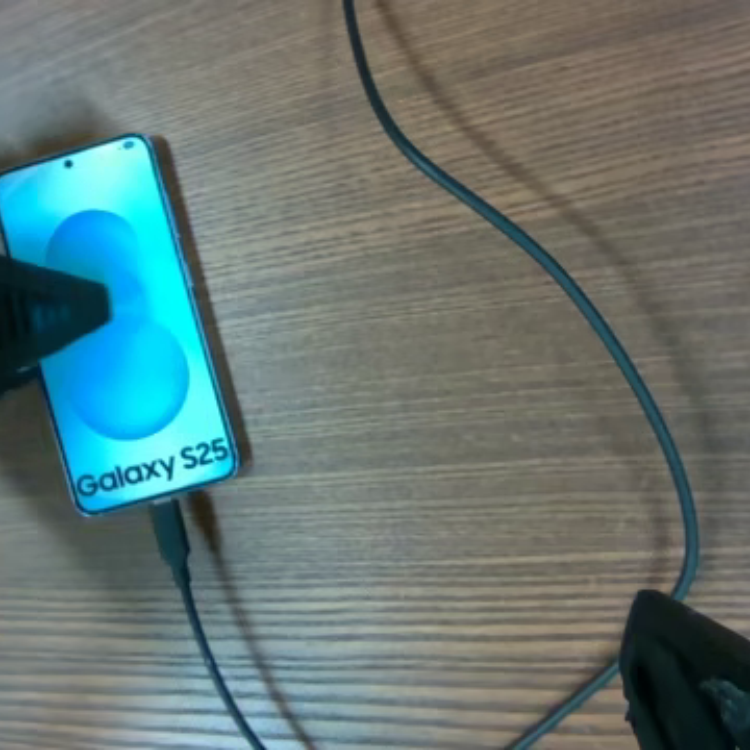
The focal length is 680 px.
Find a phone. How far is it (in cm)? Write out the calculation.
Pixel: (144, 434)
Opposite edges: (68, 153), (161, 497)
Size in pixels = √((161 - 68)² + (497 - 153)²) = 356 px
Physical size ≈ 15.0 cm
Distance from the camera = focal length × physical size / size in pixels = 680 × 15.0 / 356 = 28.7 cm
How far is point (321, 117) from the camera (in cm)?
25.7
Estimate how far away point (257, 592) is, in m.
0.281
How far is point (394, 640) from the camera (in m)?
0.262
